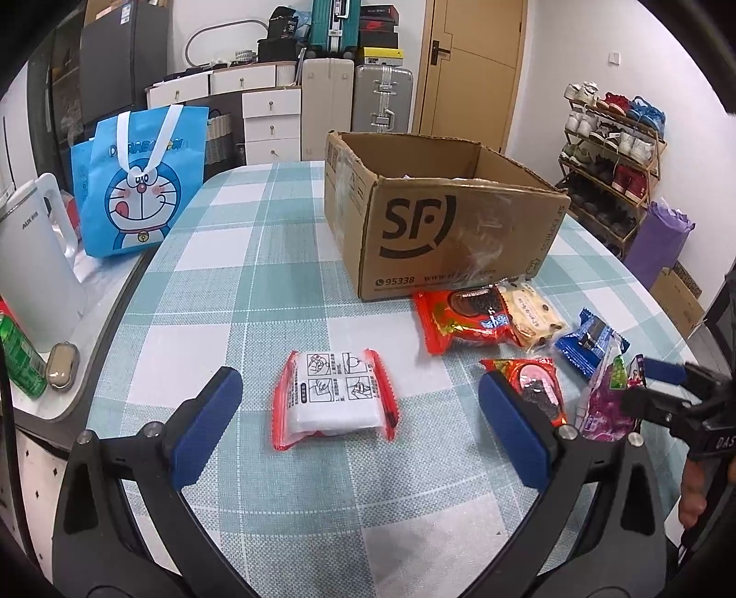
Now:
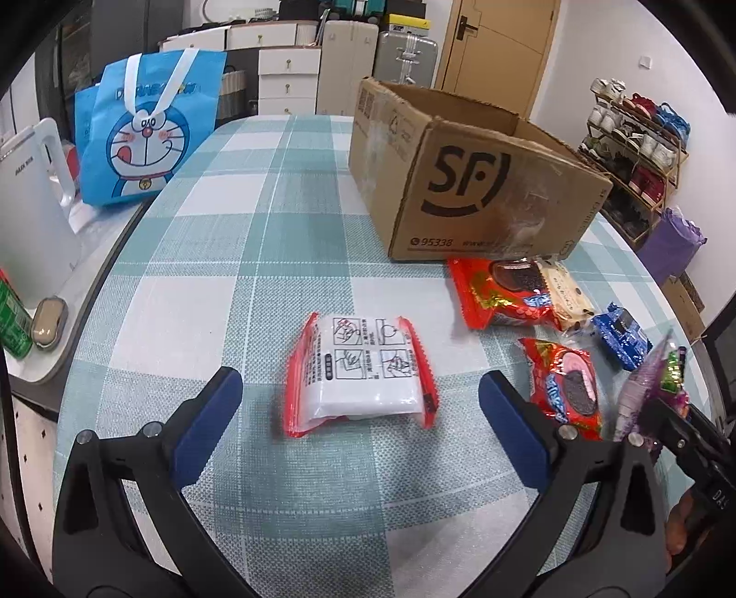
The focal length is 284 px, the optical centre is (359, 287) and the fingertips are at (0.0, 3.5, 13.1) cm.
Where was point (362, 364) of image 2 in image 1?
[330, 390]
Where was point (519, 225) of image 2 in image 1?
[476, 255]
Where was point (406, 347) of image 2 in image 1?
[368, 374]
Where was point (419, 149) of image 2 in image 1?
[369, 205]
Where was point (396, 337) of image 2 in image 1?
[359, 366]
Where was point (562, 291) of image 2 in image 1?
[527, 310]
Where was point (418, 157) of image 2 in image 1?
[369, 212]
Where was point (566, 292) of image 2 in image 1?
[532, 310]
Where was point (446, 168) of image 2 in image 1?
[396, 218]
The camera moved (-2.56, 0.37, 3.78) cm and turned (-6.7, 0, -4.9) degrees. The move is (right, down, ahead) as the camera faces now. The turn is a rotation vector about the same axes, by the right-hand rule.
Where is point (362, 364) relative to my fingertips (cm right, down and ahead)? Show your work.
Match in image 1: (330, 390)
Lens distortion: small
Corrected for the turn = (330, 390) rotated by (6.7, 0, 4.9) degrees = (324, 351)
Disparity in x = 324 − 362 = -38 px
Pixels from centre = 324 − 359 = -35 px
Depth = (focal length × move right − pixels from centre × move ahead) / disparity = (284 × (-2.56) − (-35) × 3.78) / (-38) = (-727.04 − (-132.3)) / (-38) = -594.74 / (-38) = 15.7 cm
Right of the camera = (x − centre x) × depth / focal length = (362 − 359) × 15.7 / 284 = 0.2 cm
Down from the camera = (y − centre y) × depth / focal length = (364 − 287) × 15.7 / 284 = 4.3 cm
From the fingertips = (right, down, depth) − fingertips = (0.2, 4.3, 15.7) − (0.0, 3.5, 13.1) = (0.2, 0.8, 2.6) cm
Between the fingers? no
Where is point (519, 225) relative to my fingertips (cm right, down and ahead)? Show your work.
Match in image 1: (476, 255)
Lens distortion: too large to triangulate
Depth by eye ≈ 23.6 cm
Right of the camera ≈ 15.2 cm
Down from the camera ≈ -5.9 cm
From the fingertips = (right, down, depth) − fingertips = (15.2, -5.9, 23.6) − (0.0, 3.5, 13.1) = (15.2, -9.4, 10.5) cm
Between the fingers? no
